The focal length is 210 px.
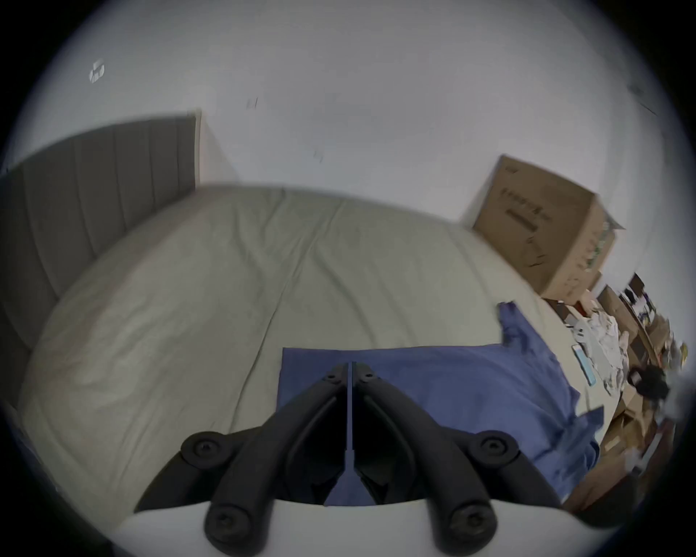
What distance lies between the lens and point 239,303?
28.8cm

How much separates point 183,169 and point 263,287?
795 mm

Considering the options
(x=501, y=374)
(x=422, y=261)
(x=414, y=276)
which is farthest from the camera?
(x=422, y=261)

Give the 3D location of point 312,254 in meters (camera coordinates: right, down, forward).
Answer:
(-0.077, -0.055, 0.441)

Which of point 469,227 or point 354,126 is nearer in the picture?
point 354,126

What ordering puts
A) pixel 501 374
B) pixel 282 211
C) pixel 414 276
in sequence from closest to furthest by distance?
1. pixel 501 374
2. pixel 414 276
3. pixel 282 211

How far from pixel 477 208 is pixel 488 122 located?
503 millimetres

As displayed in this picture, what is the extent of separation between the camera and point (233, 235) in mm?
437

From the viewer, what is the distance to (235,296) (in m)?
0.30

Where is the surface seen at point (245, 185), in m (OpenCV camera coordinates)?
(-0.455, -0.417, 0.786)

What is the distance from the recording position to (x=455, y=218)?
40.72 inches

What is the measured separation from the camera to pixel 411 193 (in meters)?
0.93

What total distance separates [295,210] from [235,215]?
18.8cm

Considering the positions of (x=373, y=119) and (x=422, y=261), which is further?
(x=373, y=119)

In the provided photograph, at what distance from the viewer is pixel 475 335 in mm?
346

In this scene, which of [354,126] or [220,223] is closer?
[220,223]

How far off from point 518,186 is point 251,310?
46.40 inches

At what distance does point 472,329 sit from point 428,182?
2.649ft

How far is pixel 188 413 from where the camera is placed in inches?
5.77

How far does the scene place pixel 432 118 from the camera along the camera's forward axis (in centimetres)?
69.9

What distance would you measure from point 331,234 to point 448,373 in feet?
1.40

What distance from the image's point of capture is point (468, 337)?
33.7 centimetres

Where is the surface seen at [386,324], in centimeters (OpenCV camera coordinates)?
(6.2, 7.3, 32.3)
